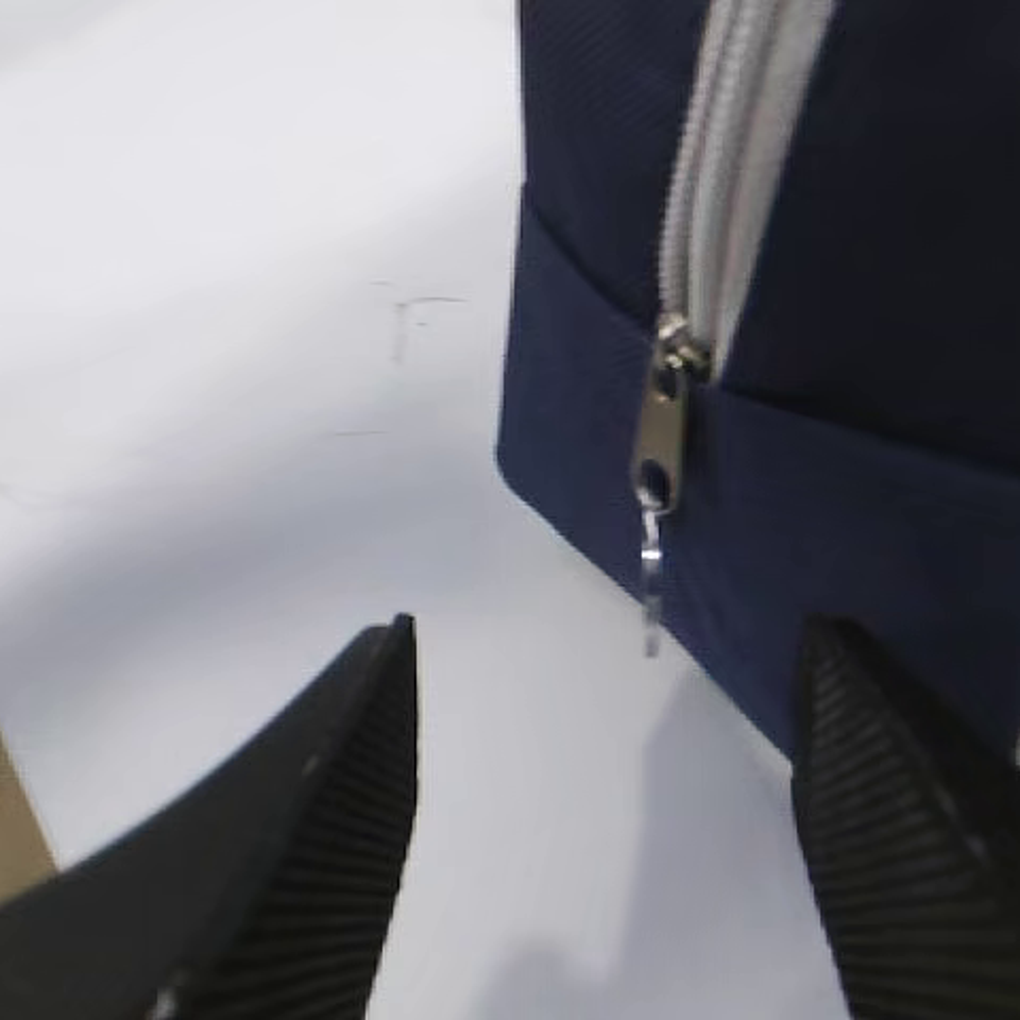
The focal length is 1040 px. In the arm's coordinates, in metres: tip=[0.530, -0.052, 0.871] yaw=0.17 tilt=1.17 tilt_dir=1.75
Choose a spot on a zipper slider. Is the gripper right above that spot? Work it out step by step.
Zipper slider: at (681, 362)
Where the gripper would land: (603, 950)
Error right in the image ≈ 0.011 m
Error up in the image ≈ 0.046 m
Image right, in the arm's axes = (cos(yaw), sin(yaw)) = (cos(0.17), sin(0.17)) = (0.986, 0.169)
Image up, in the arm's axes = (-sin(yaw), cos(yaw)) = (-0.169, 0.986)
Move = error right × image right + error up × image up = 0.011 × (0.986, 0.169) + 0.046 × (-0.169, 0.986) = (0.003, 0.047) m
New position = tip + move = (0.530, -0.052) + (0.003, 0.047) = (0.533, -0.005) m
Length of the move = √(0.003² + 0.047²) = 0.047 m
Lined up (within 0.02 m)? 0.047 ≥ 0.02, so no
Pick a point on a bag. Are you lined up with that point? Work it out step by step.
Bag: at (870, 260)
Where the gripper would land: (603, 950)
Error right in the image ≈ 0.030 m
Error up in the image ≈ 0.033 m
Image right, in the arm's axes = (cos(yaw), sin(yaw)) = (cos(0.17), sin(0.17)) = (0.986, 0.169)
Image up, in the arm's axes = (-sin(yaw), cos(yaw)) = (-0.169, 0.986)
Move = error right × image right + error up × image up = 0.030 × (0.986, 0.169) + 0.033 × (-0.169, 0.986) = (0.024, 0.038) m
New position = tip + move = (0.530, -0.052) + (0.024, 0.038) = (0.554, -0.014) m
Length of the move = √(0.024² + 0.038²) = 0.045 m
Lined up (within 0.02 m)? 0.045 ≥ 0.02, so no
